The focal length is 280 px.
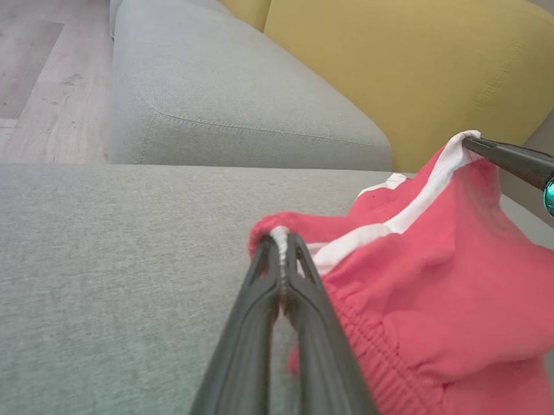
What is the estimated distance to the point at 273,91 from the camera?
1.792 ft

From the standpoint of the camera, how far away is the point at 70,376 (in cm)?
10.2

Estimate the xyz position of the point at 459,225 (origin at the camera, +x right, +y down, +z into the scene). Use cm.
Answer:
(14.9, 1.4, 22.4)

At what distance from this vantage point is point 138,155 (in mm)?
418

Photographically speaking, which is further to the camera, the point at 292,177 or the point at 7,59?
the point at 7,59

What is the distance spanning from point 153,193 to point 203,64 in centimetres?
42.2

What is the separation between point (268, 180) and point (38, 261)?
0.631ft

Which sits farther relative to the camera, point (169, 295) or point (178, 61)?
point (178, 61)

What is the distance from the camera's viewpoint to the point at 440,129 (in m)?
0.62

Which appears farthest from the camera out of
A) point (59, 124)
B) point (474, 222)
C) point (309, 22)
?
point (309, 22)

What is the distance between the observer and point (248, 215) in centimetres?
21.5

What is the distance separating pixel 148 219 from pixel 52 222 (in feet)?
0.17

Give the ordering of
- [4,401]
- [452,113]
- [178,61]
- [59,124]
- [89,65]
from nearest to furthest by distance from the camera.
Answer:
[4,401] < [178,61] < [452,113] < [59,124] < [89,65]

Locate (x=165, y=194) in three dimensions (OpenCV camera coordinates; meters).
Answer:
(-0.085, -0.010, 0.214)

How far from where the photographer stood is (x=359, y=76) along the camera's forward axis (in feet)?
2.67

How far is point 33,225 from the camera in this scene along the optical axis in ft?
0.50

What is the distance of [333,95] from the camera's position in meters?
0.72

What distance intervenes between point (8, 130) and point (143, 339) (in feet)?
3.25

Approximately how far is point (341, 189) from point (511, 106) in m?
0.53

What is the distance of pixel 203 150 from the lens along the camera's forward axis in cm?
42.9

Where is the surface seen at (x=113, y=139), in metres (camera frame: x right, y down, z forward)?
(-0.277, -0.116, 0.481)

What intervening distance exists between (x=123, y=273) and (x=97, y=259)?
0.02 m

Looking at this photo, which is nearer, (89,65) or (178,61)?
(178,61)
